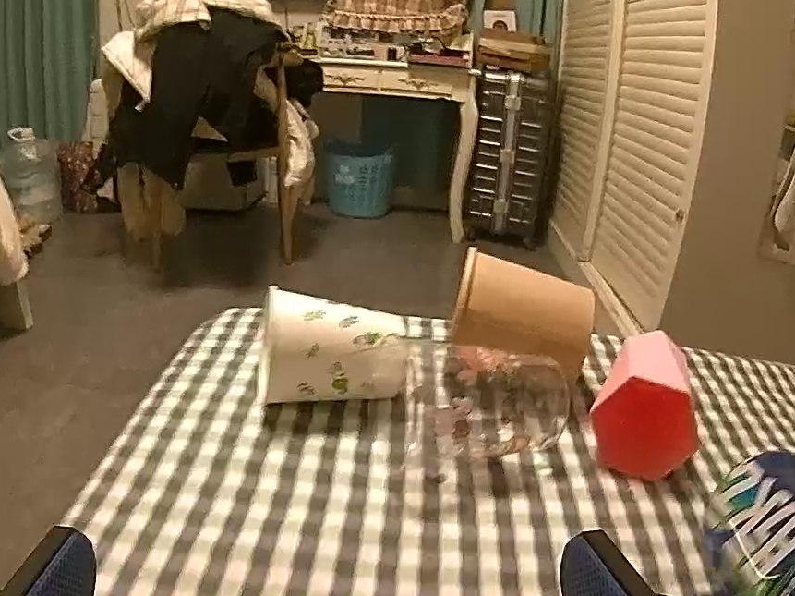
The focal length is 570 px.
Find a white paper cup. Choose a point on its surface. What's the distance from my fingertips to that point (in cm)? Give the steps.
Where the fingertips would meet: at (325, 521), depth ≈ 13.1 cm
White paper cup: at (330, 358), depth ≈ 31.5 cm
Ahead = object depth - fingertip depth = 31.5 - 13.1 = 18.4 cm
Right of the fingertips ≈ 0.2 cm
Down from the fingertips ≈ -4.3 cm
Total distance = sqrt(ahead^2 + right^2 + down^2) = sqrt(18.4^2 + 0.2^2 + (-4.3)^2) = 18.9 cm
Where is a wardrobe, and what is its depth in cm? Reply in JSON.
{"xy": [653, 91], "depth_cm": 119.2}
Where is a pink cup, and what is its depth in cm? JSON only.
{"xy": [644, 406], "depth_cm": 27.4}
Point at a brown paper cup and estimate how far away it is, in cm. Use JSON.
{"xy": [523, 313], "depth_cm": 32.5}
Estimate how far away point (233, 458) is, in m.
0.30
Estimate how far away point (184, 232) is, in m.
2.16
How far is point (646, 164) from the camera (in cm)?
125.5
